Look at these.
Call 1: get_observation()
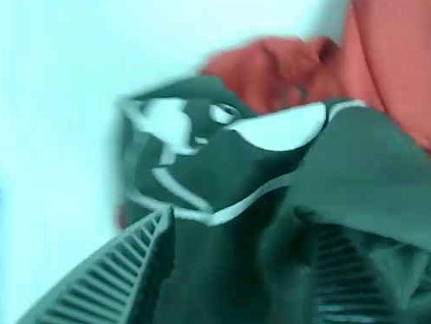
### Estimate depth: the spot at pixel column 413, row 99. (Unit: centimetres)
19.8 centimetres

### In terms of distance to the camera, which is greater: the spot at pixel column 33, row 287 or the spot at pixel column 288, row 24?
The spot at pixel column 33, row 287

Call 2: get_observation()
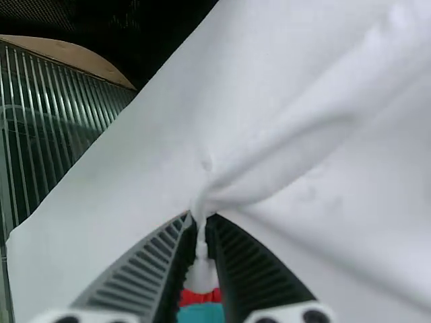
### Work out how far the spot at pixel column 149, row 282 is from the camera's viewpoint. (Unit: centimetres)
8.7 centimetres

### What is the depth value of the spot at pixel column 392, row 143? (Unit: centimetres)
21.1 centimetres

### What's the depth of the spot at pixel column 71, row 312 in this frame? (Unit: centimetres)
7.4 centimetres

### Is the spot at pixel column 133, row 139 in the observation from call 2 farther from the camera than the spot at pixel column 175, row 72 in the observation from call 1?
Yes

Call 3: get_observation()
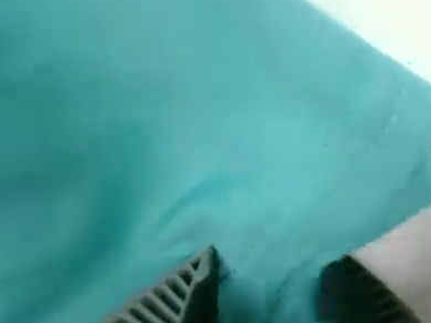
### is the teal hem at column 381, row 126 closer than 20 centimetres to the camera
Yes

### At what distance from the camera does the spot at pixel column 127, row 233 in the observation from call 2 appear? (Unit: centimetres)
35.4 centimetres

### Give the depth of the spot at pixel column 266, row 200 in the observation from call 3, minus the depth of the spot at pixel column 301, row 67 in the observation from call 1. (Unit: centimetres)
-11.5 centimetres

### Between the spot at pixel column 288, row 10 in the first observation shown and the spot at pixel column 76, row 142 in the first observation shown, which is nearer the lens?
The spot at pixel column 288, row 10 in the first observation shown

